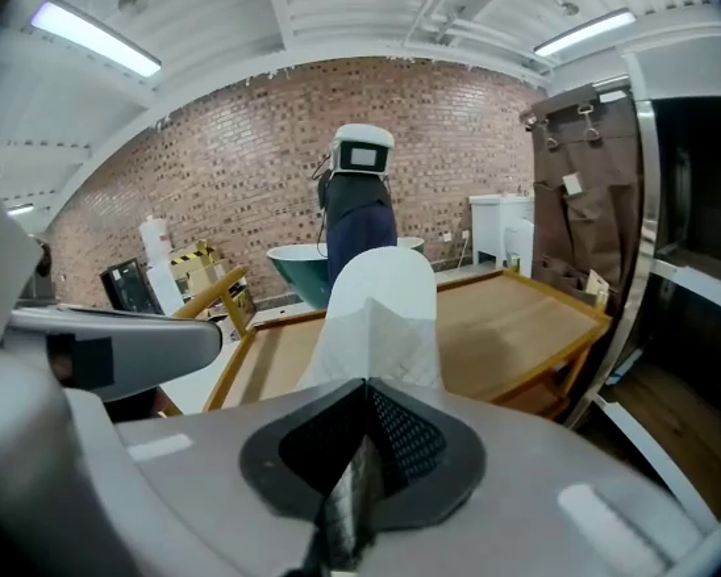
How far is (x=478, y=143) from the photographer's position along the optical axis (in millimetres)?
1717

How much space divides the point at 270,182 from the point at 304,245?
0.709 meters

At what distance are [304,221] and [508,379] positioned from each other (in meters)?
1.982

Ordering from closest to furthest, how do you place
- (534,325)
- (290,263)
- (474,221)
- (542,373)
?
(542,373) < (534,325) < (290,263) < (474,221)

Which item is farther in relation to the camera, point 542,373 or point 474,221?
point 474,221

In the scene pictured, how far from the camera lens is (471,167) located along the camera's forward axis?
1816mm

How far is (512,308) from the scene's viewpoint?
1.026 ft

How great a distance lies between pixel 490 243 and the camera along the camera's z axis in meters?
1.833

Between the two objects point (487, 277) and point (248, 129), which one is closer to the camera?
point (487, 277)

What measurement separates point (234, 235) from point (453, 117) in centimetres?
263.7

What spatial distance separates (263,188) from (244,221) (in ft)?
1.259

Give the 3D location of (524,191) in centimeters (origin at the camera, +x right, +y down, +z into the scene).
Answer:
(212.9, -126.1, 195.7)

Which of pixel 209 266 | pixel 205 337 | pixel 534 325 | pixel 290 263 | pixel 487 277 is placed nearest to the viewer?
pixel 205 337

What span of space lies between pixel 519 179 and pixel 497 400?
9.661 feet

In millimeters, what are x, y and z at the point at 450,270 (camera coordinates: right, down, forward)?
(1054, -213, 2187)

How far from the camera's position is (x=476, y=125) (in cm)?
163.4

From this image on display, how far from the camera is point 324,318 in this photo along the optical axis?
41.4 cm

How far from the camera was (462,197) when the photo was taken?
1.935m

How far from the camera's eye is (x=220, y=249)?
184.5cm

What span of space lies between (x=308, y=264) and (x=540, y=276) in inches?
47.23

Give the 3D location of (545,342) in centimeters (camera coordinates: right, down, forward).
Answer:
(26.3, 8.0, 21.6)

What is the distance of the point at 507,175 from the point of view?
1.871m

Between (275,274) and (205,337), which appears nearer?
(205,337)
